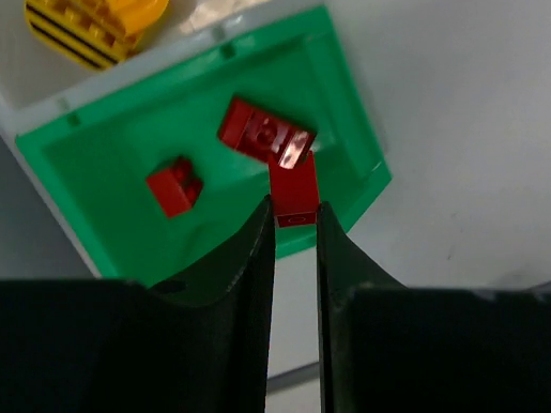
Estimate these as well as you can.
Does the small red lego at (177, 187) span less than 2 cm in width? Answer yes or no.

No.

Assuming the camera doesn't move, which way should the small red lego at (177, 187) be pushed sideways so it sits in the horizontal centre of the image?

right

